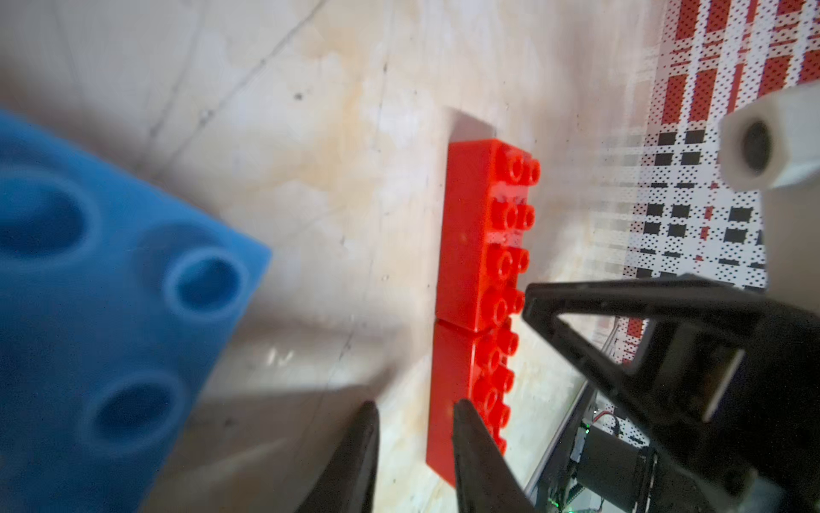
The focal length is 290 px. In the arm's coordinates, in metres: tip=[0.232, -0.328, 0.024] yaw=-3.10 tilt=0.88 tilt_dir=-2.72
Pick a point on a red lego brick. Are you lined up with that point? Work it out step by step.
Red lego brick: at (493, 173)
Spot straight below the gripper: (389, 400)
Error right in the picture ≈ 0.028 m
Error up in the picture ≈ 0.074 m
Picture right, in the arm's axes = (cos(yaw), sin(yaw)) = (cos(-3.10), sin(-3.10)) = (-0.999, -0.042)
Picture up, in the arm's axes = (-sin(yaw), cos(yaw)) = (0.042, -0.999)
Move = error right × picture right + error up × picture up = 0.028 × (-0.999, -0.042) + 0.074 × (0.042, -0.999) = (-0.025, -0.075) m
New position = tip + move = (0.232, -0.328) + (-0.025, -0.075) = (0.207, -0.403) m
Distance to move = √((-0.025)² + (-0.075)²) = 0.079 m
Lined up (within 0.02 m)? 0.079 ≥ 0.02, so no
